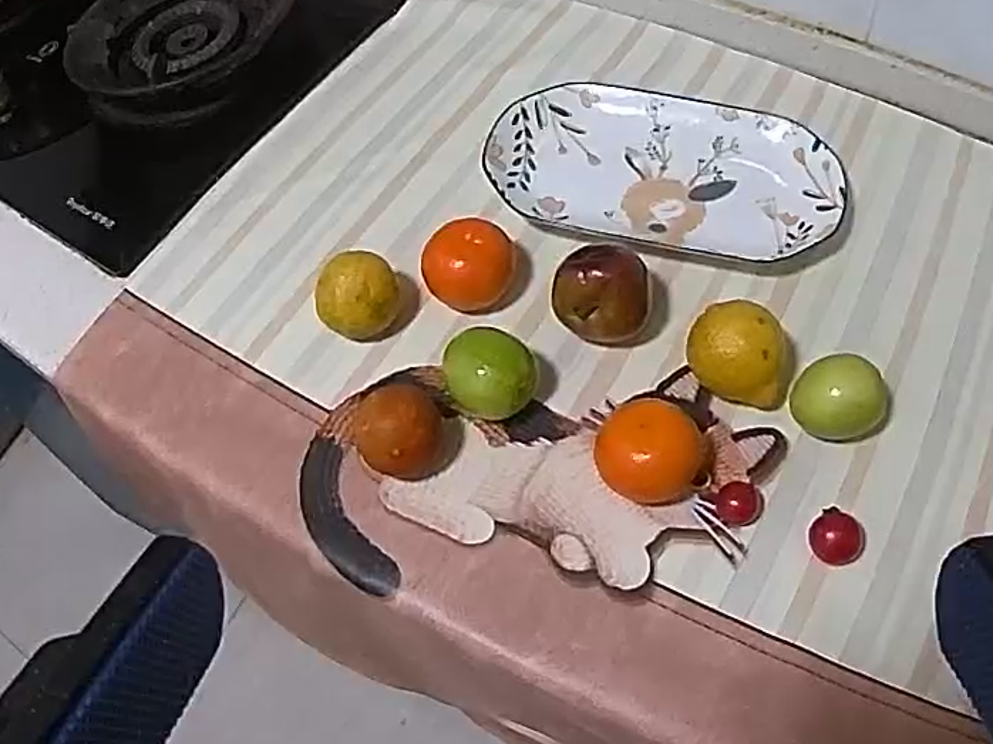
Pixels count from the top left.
Two boxes are each made to snugly fit one item, the oval floral plate @ column 659, row 171 or the orange @ column 652, row 453. Which box is made for the oval floral plate @ column 659, row 171, the smaller box or the bigger box?
the bigger box

If you cropped rows off the bottom of the photo one at a time, which of the orange @ column 652, row 453 or the dark red apple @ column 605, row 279 would disappear first?
the orange

With y measured upward from the image's bottom edge, is the y of the orange @ column 652, row 453 less than the y of the dark red apple?
yes

